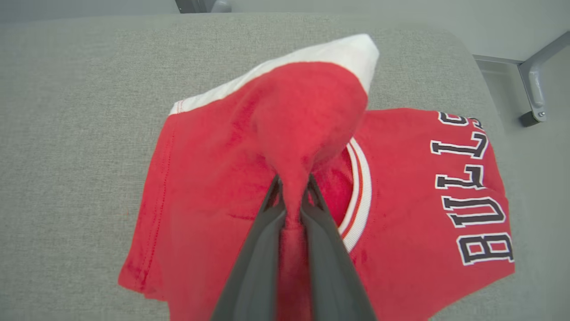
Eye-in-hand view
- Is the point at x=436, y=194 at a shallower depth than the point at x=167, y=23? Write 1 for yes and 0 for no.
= 1
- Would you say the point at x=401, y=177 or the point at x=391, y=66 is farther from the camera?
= point at x=391, y=66
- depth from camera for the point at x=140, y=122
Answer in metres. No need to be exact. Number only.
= 0.21
